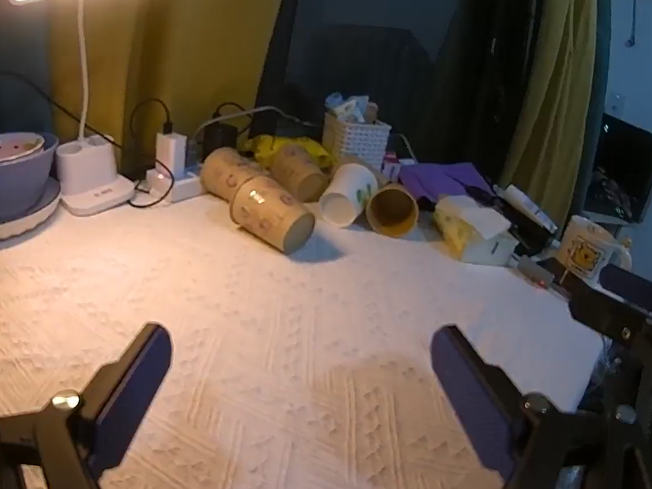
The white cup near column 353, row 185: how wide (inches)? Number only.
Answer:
2.2
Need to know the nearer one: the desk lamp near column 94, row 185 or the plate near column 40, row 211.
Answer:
plate
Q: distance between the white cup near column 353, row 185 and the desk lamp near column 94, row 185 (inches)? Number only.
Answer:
14.2
